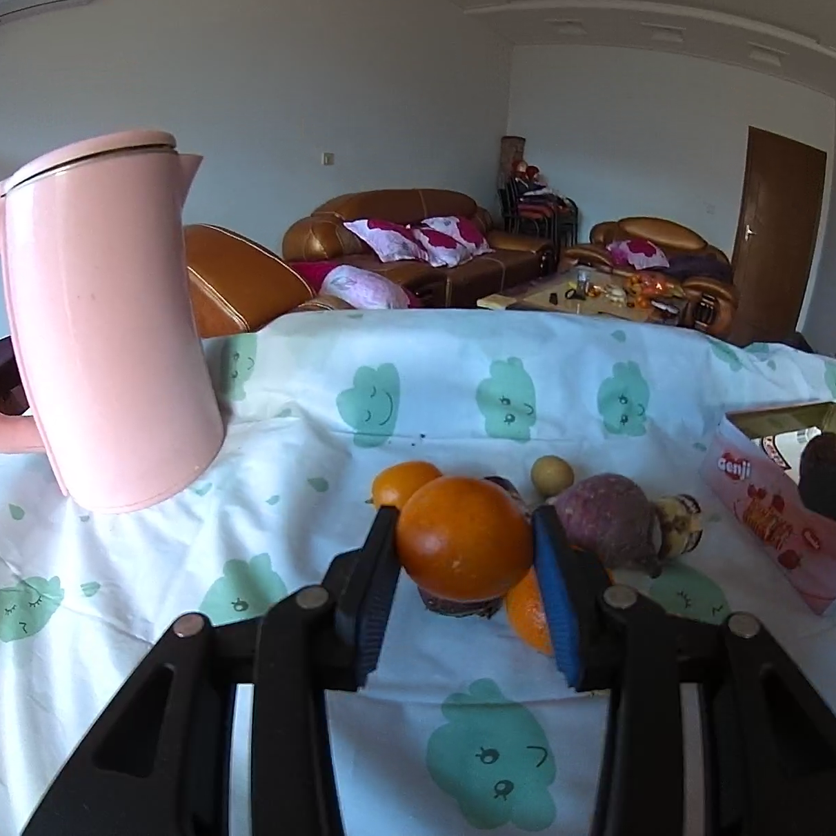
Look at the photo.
Question: If I stand where the camera is, which way do I move my hand to go from the round orange fruit near <464, 538> to the pink kettle, left or right?
Answer: Left

Question: To crop this photo so the pink kettle is cut out but the round orange fruit near <464, 538> stays in, which side should be trimmed: right or left?
Answer: Left

